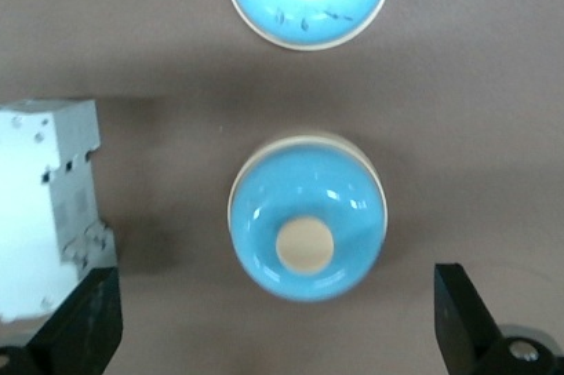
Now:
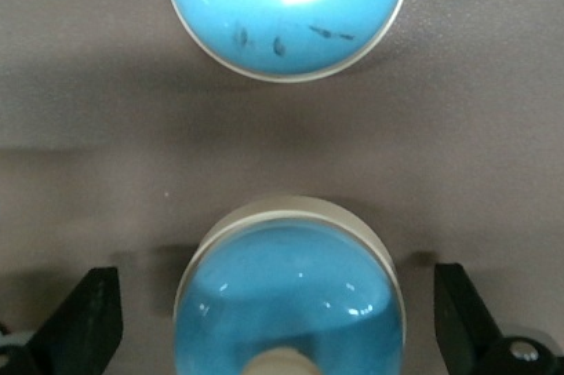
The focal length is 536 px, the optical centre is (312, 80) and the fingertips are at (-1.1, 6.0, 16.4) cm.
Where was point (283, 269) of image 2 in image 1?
[305, 173]
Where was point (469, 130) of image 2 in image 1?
[435, 86]
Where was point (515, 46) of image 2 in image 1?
[466, 26]
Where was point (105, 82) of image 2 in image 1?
[178, 49]
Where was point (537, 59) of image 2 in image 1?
[483, 36]
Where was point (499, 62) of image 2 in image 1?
[455, 38]
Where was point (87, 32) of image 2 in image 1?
[165, 14]
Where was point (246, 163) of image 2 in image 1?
[277, 107]
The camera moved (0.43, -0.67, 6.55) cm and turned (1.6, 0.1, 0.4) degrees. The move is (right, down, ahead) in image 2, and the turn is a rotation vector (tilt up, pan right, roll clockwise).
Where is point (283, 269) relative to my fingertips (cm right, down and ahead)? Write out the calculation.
In image 1: (305, 173)
Lens distortion: small
With the camera's turn undone = (305, 173) rotated by (-1.6, -0.1, -0.4) degrees = (305, 189)
Disparity in y = 189 - 269 = -80 px
Pixels from centre = 189 - 80 = 109 px
Depth = (focal length * move down - pixels from centre * move ahead) / disparity = (536 * (-0.67) - 109 * 6.55) / (-80) = (-359.12 - 713.95) / (-80) = -1073.07 / (-80) = 13.4 cm
Right of the camera = (x - centre x) * depth / focal length = (283 - 312) * 13.4 / 536 = -0.7 cm
Down from the camera = (y - centre y) * depth / focal length = (269 - 80) * 13.4 / 536 = 4.7 cm
From the fingertips = (right, down, depth) - fingertips = (-0.7, 4.7, 13.4) - (-1.1, 6.0, 16.4) = (0.4, -1.3, -3.0) cm
Is that point where the fingertips would close? maybe
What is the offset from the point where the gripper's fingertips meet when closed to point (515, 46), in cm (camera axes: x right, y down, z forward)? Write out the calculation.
In image 1: (466, 26)
Lens distortion: small
With the camera's turn undone = (466, 26) rotated by (-1.6, -0.1, -0.4) degrees = (464, 40)
Disparity in x = 464 - 515 = -51 px
Pixels from centre = 464 - 312 = 152 px
Depth = (focal length * move right - pixels from centre * move ahead) / disparity = (536 * 0.43 - 152 * 6.55) / (-51) = (230.48 - 995.6) / (-51) = -765.12 / (-51) = 15.0 cm
Right of the camera = (x - centre x) * depth / focal length = (515 - 312) * 15.0 / 536 = 5.7 cm
Down from the camera = (y - centre y) * depth / focal length = (46 - 80) * 15.0 / 536 = -1.0 cm
From the fingertips = (right, down, depth) - fingertips = (5.7, -1.0, 15.0) - (-1.1, 6.0, 16.4) = (6.8, -7.0, -1.4) cm
Is that point where the fingertips would close? no
